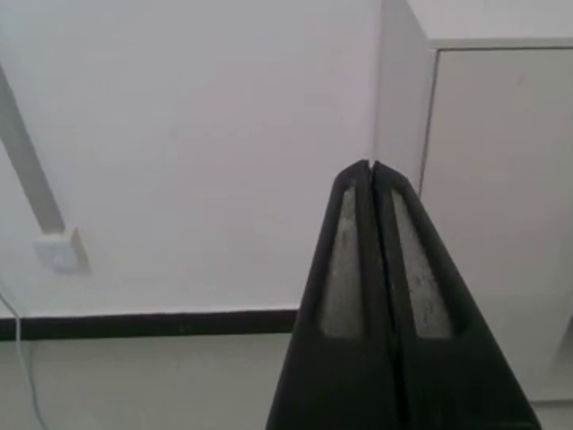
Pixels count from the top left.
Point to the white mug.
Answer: I don't see a white mug.
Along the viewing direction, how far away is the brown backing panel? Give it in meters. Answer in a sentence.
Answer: The camera can't see the brown backing panel from here.
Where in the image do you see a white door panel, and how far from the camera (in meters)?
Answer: (x=538, y=195), 0.557 m
